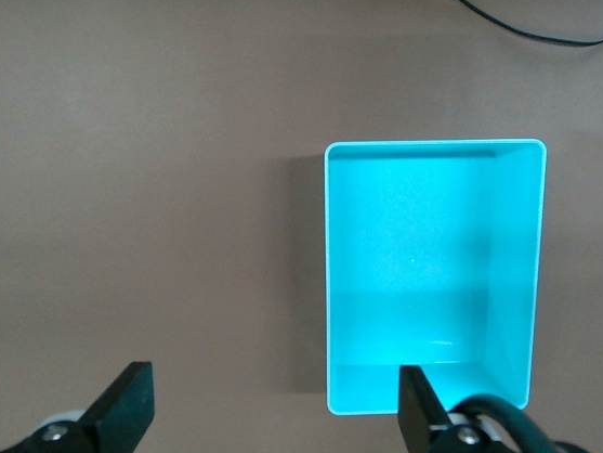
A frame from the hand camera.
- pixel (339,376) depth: 56.9 cm
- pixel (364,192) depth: 55.5 cm
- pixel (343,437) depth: 61.4 cm
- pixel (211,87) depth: 53.5 cm
